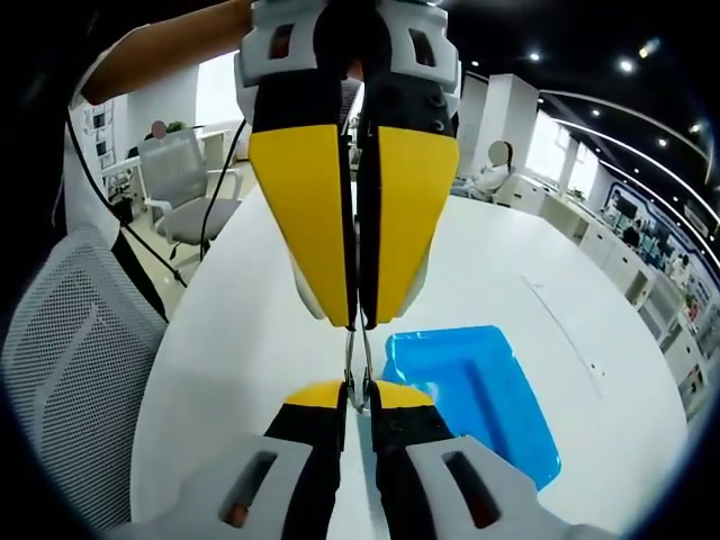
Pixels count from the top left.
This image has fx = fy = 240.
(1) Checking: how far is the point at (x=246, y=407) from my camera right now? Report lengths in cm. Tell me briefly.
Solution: Estimated at 16.4 centimetres.
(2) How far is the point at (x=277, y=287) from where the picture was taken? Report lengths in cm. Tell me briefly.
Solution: Estimated at 29.0 centimetres.
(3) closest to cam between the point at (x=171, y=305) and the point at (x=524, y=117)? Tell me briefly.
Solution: Looks like the point at (x=171, y=305).
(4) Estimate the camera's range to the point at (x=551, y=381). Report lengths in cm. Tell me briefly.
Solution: Looks like 21.1 centimetres.
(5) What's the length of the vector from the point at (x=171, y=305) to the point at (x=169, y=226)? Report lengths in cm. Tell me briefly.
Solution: Straight line: 45.8 centimetres.
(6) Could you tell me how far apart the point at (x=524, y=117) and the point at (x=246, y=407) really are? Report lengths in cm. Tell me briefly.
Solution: Straight line: 486.9 centimetres.
